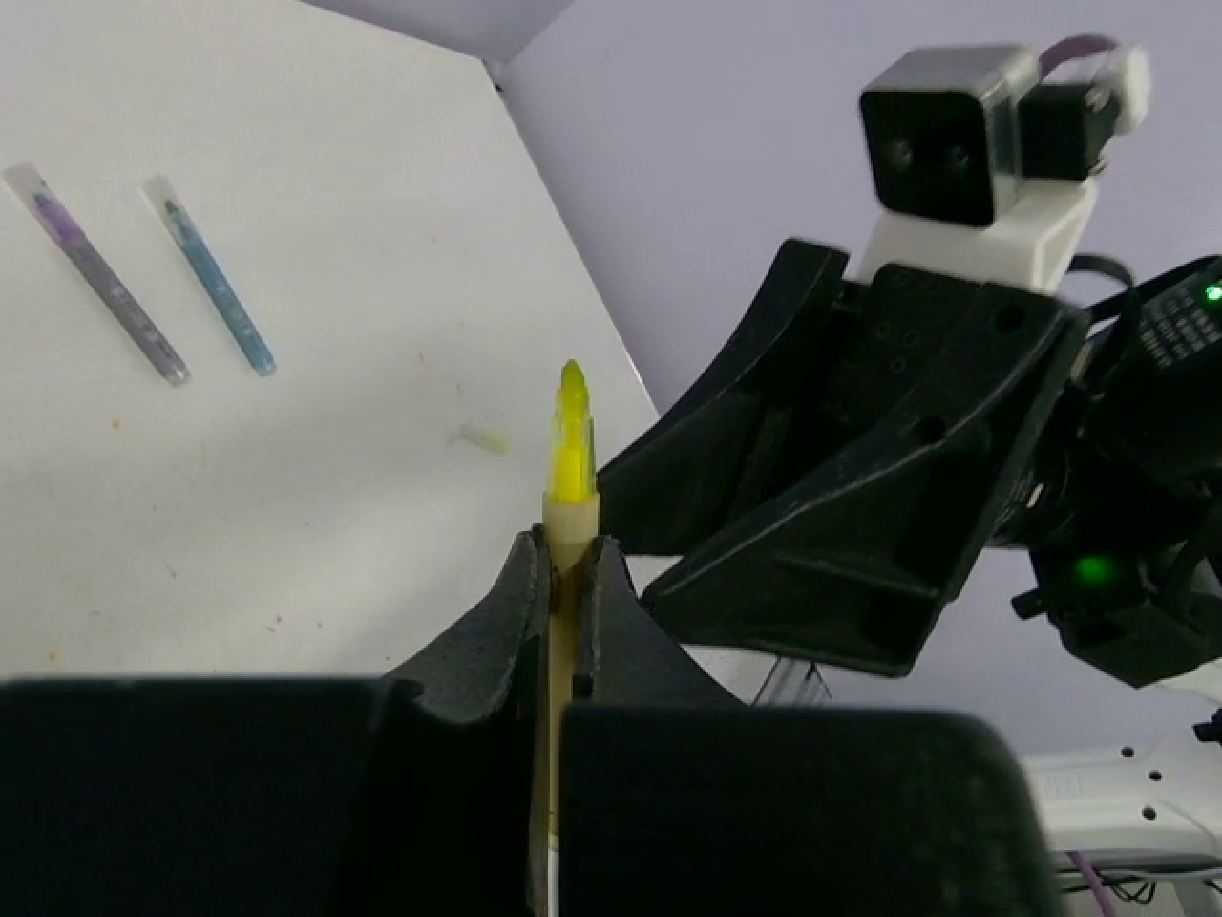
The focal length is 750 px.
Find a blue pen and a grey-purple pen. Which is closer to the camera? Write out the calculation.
Blue pen: pixel (163, 199), depth ≈ 41.0 cm
Grey-purple pen: pixel (134, 323), depth ≈ 36.8 cm
Comparison: 36.8 < 41.0
Closer to the camera: grey-purple pen
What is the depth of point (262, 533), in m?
0.388
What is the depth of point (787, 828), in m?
0.032
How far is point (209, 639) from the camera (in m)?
0.348
